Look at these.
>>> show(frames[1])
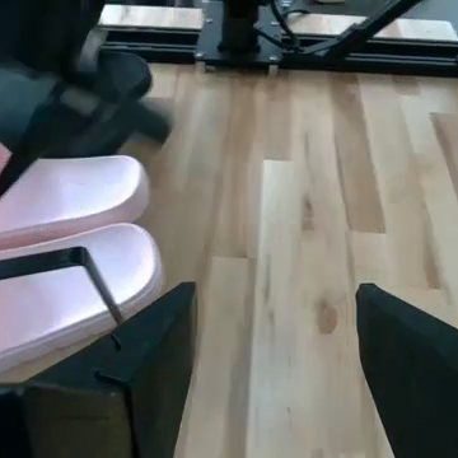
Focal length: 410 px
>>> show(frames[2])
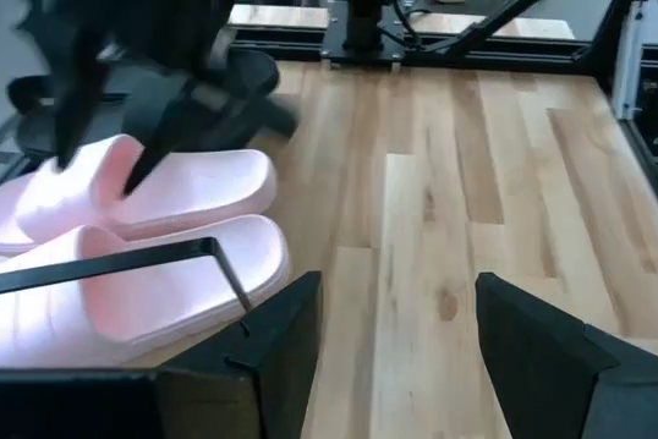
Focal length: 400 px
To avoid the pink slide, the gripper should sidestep right.
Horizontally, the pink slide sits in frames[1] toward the left.
